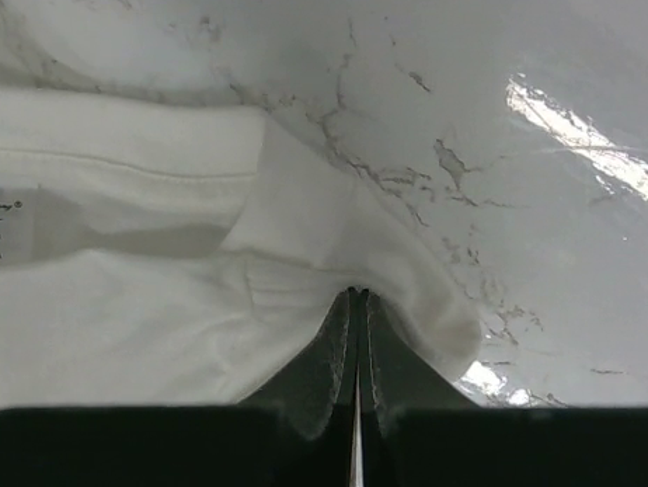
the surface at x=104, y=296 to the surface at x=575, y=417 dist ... 14.9 cm
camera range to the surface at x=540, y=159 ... 13.2 cm
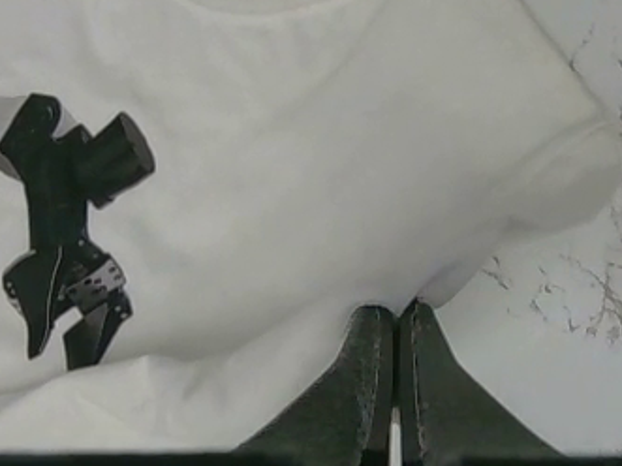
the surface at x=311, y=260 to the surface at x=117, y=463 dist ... 28.4 cm
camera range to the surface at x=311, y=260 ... 32.0 cm
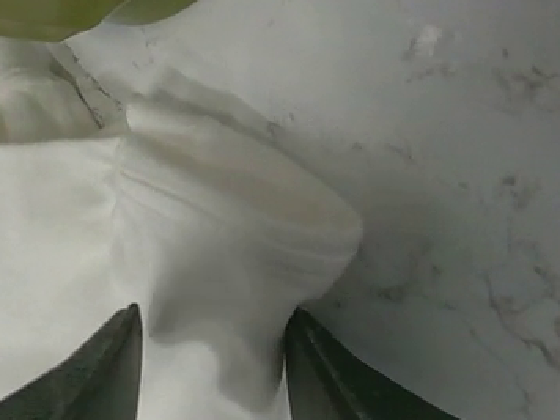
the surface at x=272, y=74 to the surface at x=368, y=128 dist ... 3.0 cm
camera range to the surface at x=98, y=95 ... 19.5 cm
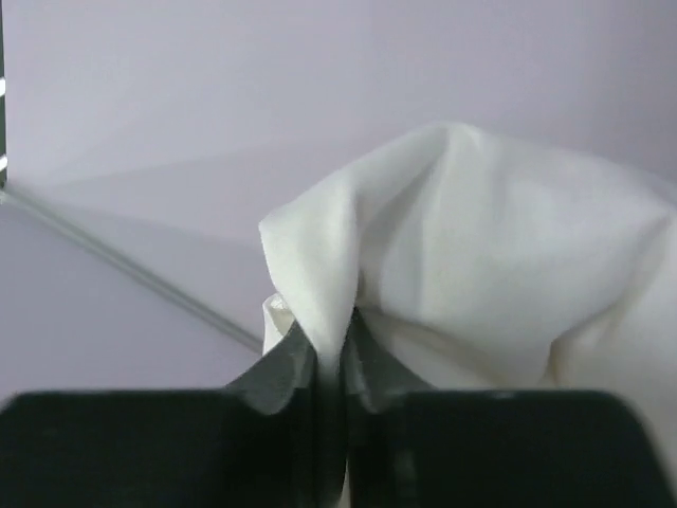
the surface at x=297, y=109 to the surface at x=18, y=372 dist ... 72.5 cm
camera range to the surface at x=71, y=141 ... 74.0 cm
